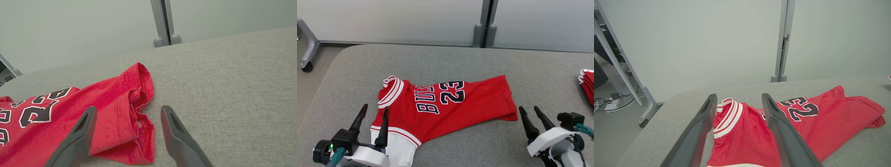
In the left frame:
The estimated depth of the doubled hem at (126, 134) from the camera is 5.9 in.
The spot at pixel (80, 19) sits 25.0 in from the camera.
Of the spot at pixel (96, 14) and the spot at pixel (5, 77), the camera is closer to the spot at pixel (96, 14).
